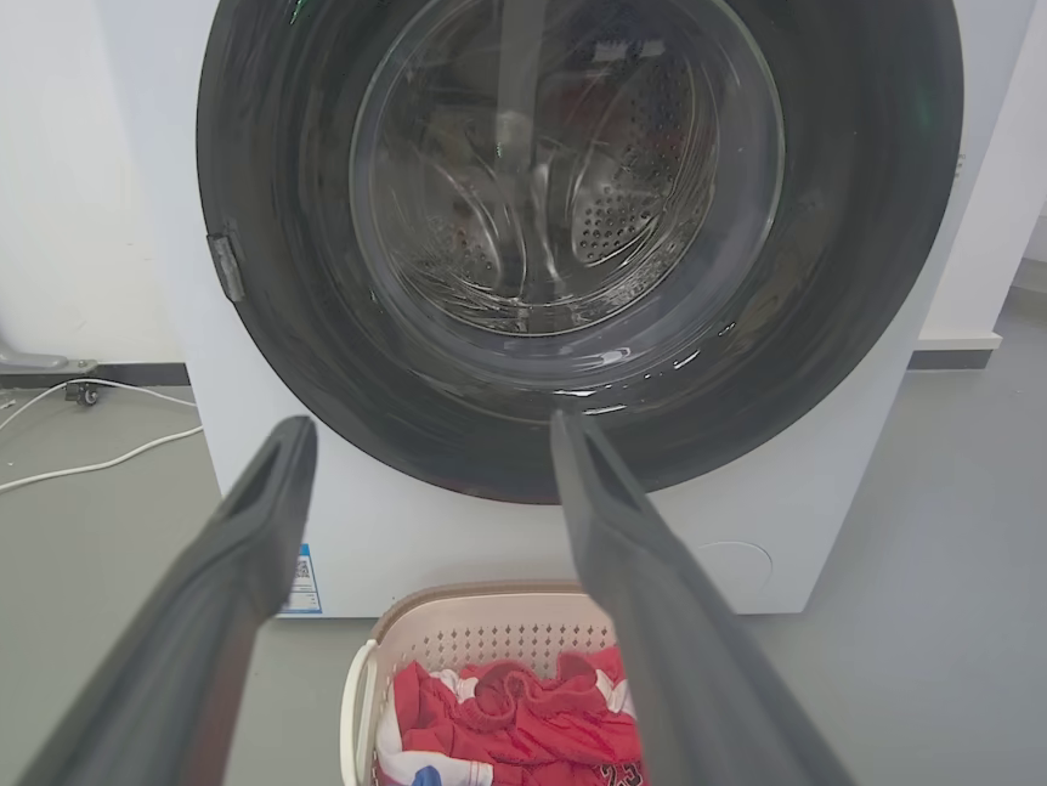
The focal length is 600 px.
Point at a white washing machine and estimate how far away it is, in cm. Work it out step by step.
Pixel: (538, 192)
Edge pixels: (170, 293), (931, 293)
Span in pixels = 931 - 170 = 761 px
True span ≈ 59.5 cm
Depth = focal length * true span / span in pixels = 600 * 59.5 / 761 = 46.9 cm
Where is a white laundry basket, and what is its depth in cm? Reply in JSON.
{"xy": [451, 627], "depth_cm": 55.3}
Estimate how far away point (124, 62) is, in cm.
38.2
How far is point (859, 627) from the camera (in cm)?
66.8
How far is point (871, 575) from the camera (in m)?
0.734
